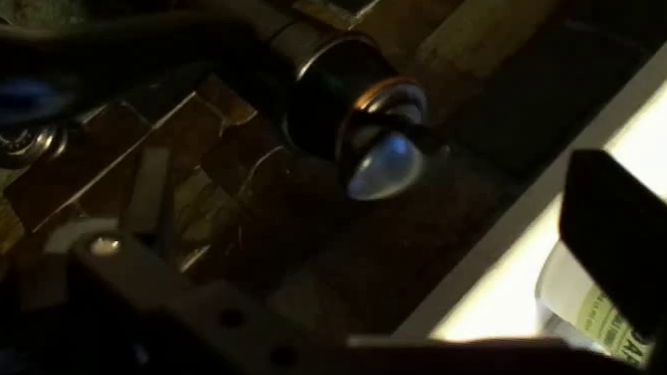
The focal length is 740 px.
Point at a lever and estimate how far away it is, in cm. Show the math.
Location: (382, 167)
Opposite edges: (357, 200), (413, 144)
Size in pixels = sqrt((413 - 357)**2 + (200 - 144)**2) = 79 px
True size ~ 3.1 cm
Distance = focal length * true size / size in pixels = 740 * 3.1 / 79 = 29.0 cm
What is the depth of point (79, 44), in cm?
16.7
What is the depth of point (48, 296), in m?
0.112
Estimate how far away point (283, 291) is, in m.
0.359
